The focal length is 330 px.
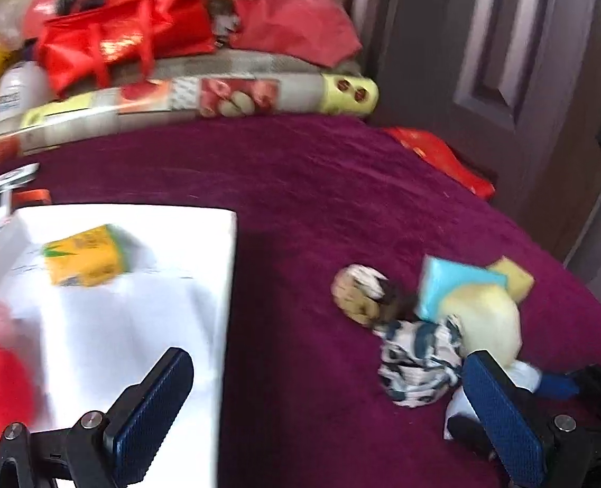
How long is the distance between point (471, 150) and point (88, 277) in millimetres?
850

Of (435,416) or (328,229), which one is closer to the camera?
(435,416)

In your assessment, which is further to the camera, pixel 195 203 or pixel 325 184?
pixel 325 184

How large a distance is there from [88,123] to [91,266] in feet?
1.396

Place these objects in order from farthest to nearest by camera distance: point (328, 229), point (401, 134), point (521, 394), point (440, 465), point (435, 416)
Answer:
1. point (401, 134)
2. point (328, 229)
3. point (435, 416)
4. point (440, 465)
5. point (521, 394)

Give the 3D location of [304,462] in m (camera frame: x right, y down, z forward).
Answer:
(0.000, 0.122, 0.153)

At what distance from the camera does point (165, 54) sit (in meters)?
0.579

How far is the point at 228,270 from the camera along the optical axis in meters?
0.221

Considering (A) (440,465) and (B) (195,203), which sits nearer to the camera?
(A) (440,465)

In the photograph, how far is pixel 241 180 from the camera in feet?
1.339

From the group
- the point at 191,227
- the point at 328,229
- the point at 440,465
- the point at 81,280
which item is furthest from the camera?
the point at 328,229

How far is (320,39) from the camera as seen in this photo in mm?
638

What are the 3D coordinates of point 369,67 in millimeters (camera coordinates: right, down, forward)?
(178, -484, 784)

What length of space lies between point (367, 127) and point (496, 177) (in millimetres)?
347

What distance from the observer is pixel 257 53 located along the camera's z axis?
66.5 cm

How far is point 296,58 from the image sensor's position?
0.666 metres

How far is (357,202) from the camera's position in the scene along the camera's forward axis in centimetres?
39.3

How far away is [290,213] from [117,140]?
1.229 ft

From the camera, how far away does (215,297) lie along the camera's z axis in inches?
7.87

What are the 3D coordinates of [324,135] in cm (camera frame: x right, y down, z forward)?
(4.2, -20.1, 58.1)

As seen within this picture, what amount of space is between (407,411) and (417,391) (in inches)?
0.69

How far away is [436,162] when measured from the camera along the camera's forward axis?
0.777 metres

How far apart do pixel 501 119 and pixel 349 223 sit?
58.3cm
